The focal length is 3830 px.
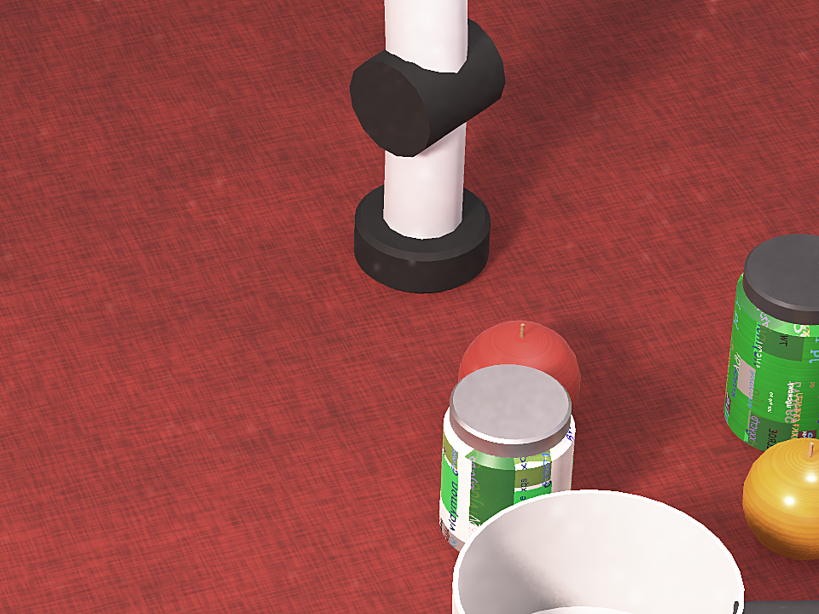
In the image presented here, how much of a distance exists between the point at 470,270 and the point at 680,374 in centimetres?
16.5

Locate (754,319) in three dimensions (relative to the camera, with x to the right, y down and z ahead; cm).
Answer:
(21.7, 0.8, 240.6)

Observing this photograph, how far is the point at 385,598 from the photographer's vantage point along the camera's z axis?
2353 mm

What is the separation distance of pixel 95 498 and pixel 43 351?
0.150 meters

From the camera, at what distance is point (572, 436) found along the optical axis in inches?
92.30

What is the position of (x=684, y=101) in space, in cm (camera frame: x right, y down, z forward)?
(19.9, -14.9, 276.5)

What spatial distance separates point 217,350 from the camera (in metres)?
2.533

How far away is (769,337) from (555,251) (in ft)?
0.857

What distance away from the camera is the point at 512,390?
2.348m

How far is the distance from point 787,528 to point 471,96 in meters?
0.371

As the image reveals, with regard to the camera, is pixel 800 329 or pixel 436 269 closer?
pixel 800 329

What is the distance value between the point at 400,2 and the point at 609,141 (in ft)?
1.016

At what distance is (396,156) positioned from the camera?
100.08 inches

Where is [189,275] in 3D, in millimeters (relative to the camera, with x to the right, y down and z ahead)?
(-149, -22, 2594)

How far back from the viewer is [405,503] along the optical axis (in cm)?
242.1

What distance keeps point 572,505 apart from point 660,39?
623mm

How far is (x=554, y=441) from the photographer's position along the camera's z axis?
2.324 m

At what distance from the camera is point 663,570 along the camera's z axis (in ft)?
7.579

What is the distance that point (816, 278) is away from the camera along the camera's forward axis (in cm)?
240.8
